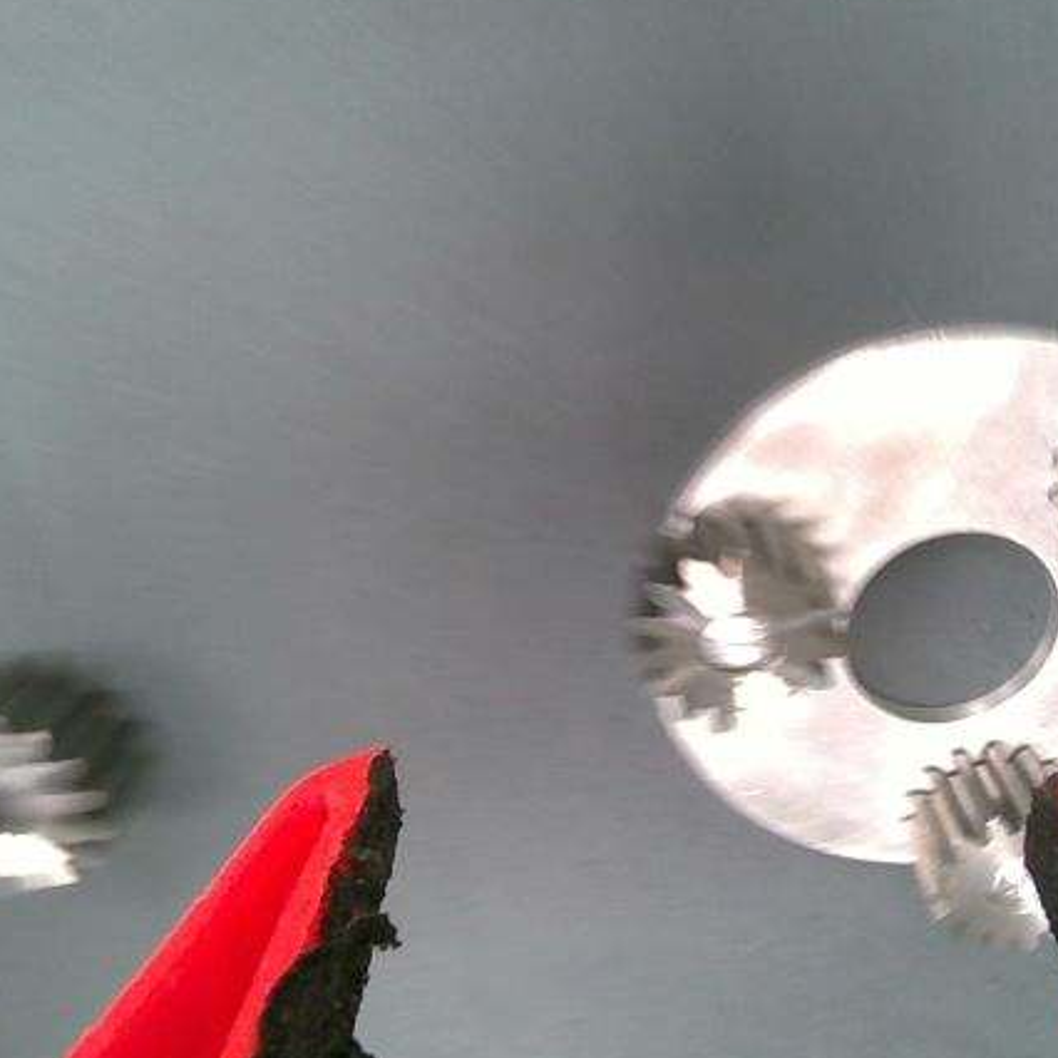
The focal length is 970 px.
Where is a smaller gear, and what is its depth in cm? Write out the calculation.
Position in the image: (969, 813)
Edges: (973, 936), (985, 748)
Span in pixels = √((985 − 973)² + (936 − 748)²) = 188 px
Actual span ≈ 4.6 cm
Depth = focal length × actual span / span in pixels = 970 × 4.6 / 188 = 23.7 cm
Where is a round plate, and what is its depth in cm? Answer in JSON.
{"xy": [910, 440], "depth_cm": 20.5}
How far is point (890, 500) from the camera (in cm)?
21.1
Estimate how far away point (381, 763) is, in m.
0.093
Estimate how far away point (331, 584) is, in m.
0.223
